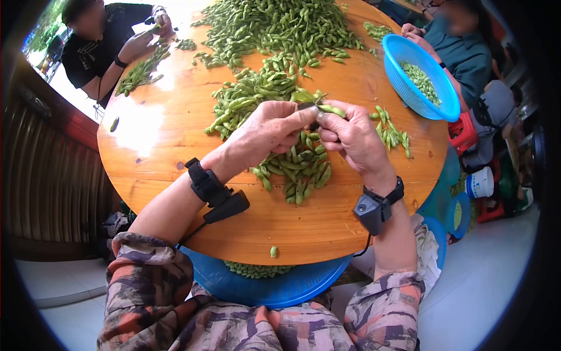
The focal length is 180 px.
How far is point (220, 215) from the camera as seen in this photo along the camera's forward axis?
25.7 cm

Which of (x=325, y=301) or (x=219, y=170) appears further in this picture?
(x=325, y=301)

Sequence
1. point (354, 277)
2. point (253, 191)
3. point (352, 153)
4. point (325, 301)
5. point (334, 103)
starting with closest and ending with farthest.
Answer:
point (352, 153), point (334, 103), point (253, 191), point (325, 301), point (354, 277)

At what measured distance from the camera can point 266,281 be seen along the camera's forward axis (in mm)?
372

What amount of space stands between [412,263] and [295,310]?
0.742 feet

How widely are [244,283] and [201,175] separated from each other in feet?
0.99

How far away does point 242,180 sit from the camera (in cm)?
29.8

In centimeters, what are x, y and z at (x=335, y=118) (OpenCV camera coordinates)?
(8.3, -6.0, 21.7)

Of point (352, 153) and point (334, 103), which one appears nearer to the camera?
point (352, 153)

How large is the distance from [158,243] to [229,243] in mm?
117

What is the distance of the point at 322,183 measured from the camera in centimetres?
29.4

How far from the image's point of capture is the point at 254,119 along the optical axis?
225 mm

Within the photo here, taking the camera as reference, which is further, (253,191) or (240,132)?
(253,191)

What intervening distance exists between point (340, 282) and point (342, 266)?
878mm

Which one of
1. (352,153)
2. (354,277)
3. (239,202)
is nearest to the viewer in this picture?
(352,153)

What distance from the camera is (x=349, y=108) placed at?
0.724ft

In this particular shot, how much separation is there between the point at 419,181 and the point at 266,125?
0.36m

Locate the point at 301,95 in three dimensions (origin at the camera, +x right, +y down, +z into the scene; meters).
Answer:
(0.042, -0.097, 0.233)

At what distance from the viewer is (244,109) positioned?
295 millimetres

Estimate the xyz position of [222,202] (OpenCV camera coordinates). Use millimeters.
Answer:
(-70, 53, 247)

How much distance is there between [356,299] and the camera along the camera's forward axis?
228 millimetres

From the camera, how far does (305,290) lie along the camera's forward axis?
11.75 inches

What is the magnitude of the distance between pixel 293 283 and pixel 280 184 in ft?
0.80
